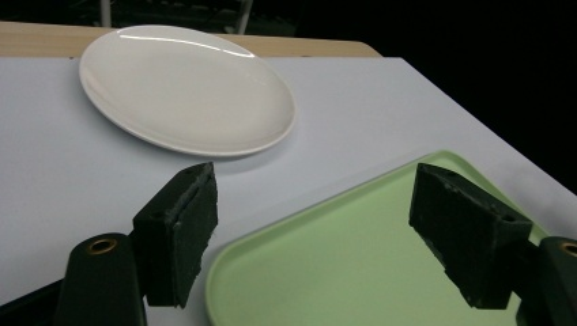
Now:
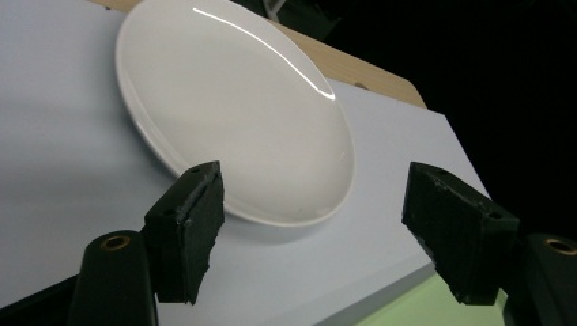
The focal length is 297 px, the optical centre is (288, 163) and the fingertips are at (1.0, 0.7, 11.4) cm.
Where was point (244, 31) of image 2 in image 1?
[183, 43]
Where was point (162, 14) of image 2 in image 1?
[112, 47]
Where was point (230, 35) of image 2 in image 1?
[175, 49]
